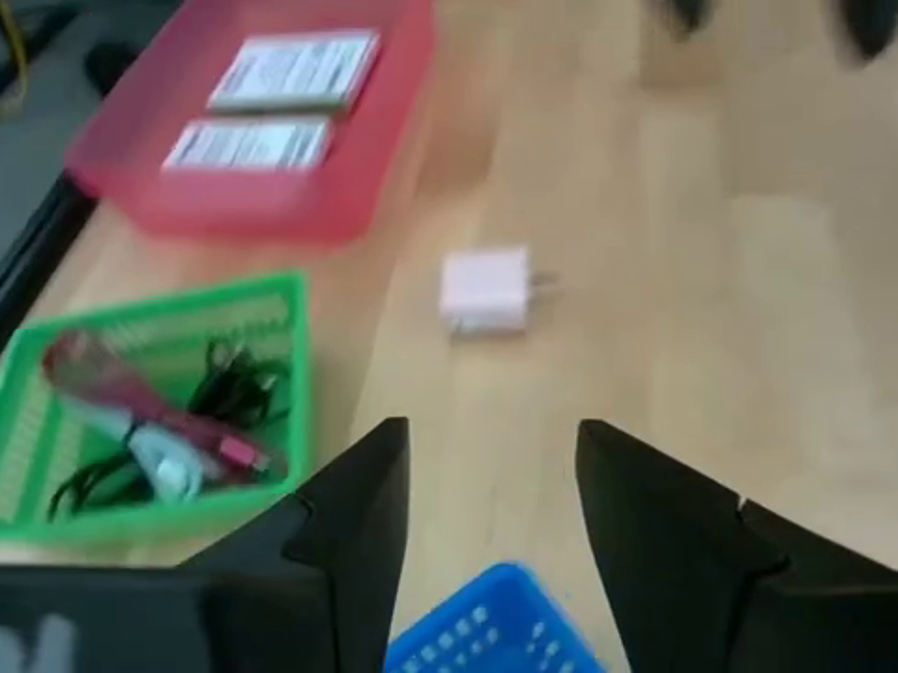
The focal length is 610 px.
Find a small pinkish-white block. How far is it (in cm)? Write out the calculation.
Location: (489, 294)
Edges: (491, 246), (495, 334)
Apparent span = √((495 - 491)² + (334 - 246)²) = 88 px
Real span ≈ 4.6 cm
Distance from the camera = focal length · real span / apparent span = 610 · 4.6 / 88 = 31.9 cm
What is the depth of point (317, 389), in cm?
31.6
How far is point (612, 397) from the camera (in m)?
0.28
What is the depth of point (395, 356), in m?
0.32
